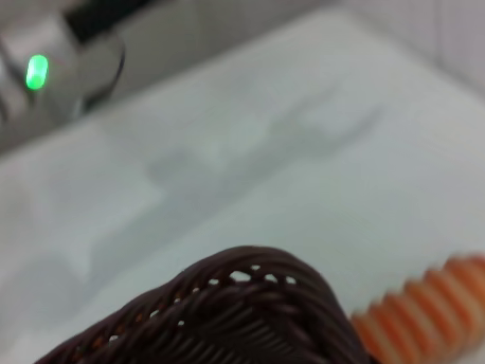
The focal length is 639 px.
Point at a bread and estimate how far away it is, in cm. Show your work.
Pixel: (434, 305)
Edges: (419, 277), (462, 354)
Size in the image = √((462 − 419)² + (354 − 277)²) = 88 px
True size ≈ 6.0 cm
Depth = focal length × true size / size in the image = 639 × 6.0 / 88 = 43.6 cm
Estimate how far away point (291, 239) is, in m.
0.574
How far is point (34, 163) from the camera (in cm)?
73.3
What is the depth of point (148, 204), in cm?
64.6
